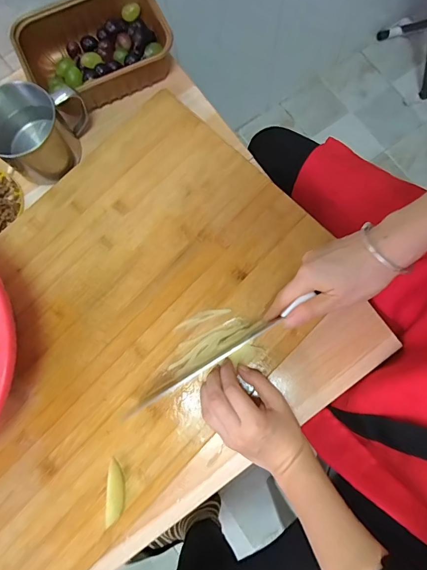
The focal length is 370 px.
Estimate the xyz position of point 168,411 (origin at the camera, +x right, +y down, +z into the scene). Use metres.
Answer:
(-0.050, 0.142, 0.426)

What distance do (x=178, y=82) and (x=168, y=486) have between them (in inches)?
20.45

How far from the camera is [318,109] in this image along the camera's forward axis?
1063mm

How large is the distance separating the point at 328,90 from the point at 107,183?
876mm

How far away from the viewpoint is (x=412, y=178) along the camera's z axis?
103.3cm

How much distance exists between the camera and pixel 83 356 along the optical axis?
1.426 feet

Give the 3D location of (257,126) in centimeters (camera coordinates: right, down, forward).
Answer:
(12.5, -45.6, 104.3)

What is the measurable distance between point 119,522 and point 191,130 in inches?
18.26

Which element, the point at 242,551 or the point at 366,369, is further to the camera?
the point at 242,551

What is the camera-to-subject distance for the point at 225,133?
499 millimetres

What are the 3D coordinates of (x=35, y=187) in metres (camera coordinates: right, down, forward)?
(-0.234, -0.129, 0.494)

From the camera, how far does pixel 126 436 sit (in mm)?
422

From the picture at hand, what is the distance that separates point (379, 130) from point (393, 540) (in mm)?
1006

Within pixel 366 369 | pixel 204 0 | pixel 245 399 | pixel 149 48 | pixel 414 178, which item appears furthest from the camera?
pixel 414 178

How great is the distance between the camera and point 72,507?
0.413 m

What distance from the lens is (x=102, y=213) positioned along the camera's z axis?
1.522 feet

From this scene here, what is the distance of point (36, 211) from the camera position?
0.468 metres

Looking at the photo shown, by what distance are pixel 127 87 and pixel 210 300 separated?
0.303 metres

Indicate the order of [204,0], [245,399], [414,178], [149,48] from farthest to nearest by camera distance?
[414,178]
[204,0]
[149,48]
[245,399]

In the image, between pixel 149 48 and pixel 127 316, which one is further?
pixel 149 48

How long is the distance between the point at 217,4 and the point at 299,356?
2.789 feet

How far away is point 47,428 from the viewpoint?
0.425 m
